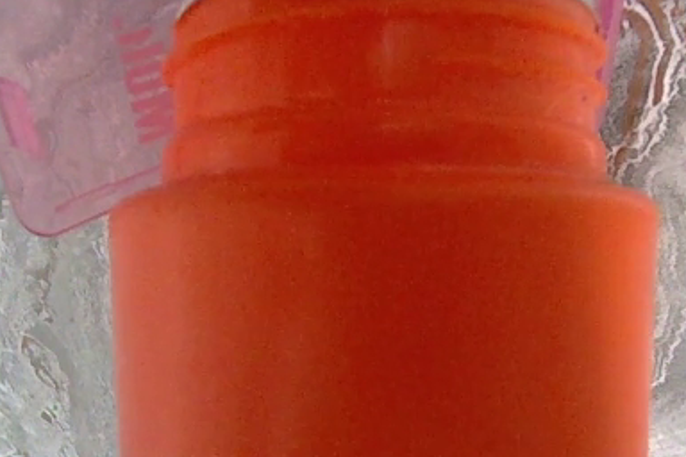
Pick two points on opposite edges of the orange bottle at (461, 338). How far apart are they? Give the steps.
Actual span ≈ 5.0 cm
Opposite edges: (117, 338), (651, 338)
Span in pixels = 651 - 117 = 534 px
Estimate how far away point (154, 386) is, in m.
0.06
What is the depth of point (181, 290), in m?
0.06
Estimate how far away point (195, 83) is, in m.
0.07
